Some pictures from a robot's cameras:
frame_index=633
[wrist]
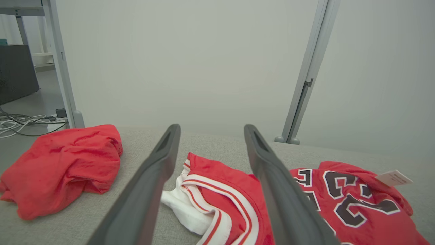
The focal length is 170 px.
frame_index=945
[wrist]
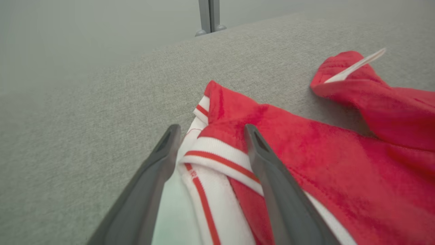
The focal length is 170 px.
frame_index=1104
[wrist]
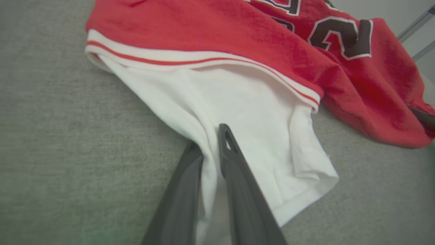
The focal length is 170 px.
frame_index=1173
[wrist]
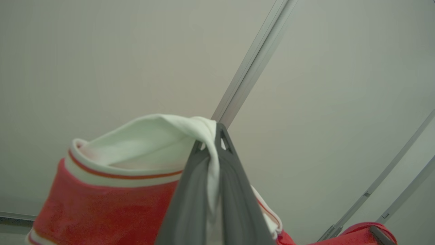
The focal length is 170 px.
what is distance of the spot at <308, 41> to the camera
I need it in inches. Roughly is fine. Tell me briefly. The depth is 18 in.
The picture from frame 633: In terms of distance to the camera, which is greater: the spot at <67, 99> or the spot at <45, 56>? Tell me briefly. The spot at <45, 56>, it's more distant.
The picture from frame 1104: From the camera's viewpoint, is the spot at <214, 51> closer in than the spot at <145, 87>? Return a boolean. false
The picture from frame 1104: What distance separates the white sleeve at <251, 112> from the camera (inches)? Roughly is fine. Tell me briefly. That's 4 in.
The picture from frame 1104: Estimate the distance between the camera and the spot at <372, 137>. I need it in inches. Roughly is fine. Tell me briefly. The camera is 6 in from the spot at <372, 137>.
